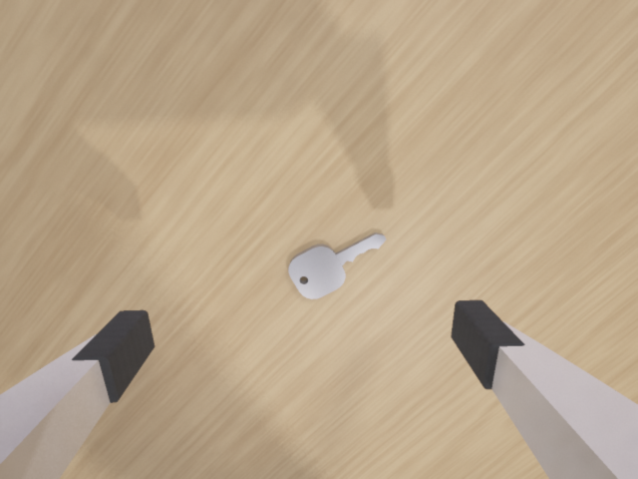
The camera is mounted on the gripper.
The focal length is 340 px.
What left/right and up/down correction puts the spot at pixel (391, 44) dead ahead of the jaws?
Answer: Right: 3cm; up: 9cm
sideways and vertical correction to aim the gripper at the spot at pixel (547, 52)?
Answer: Right: 10cm; up: 9cm
Checking alignment with the spot at pixel (380, 272): does the arm go left or right?
Answer: Right
How far do the fingertips need to slide left or right to match up with the key?
Answer: Right: 1cm
How deep is the key relative to the fingertips, in the gripper's pointing direction?
Answer: About 5cm
How far ahead of the fingertips is the spot at pixel (547, 52), measured along the gripper's pointing direction?
Answer: About 6cm
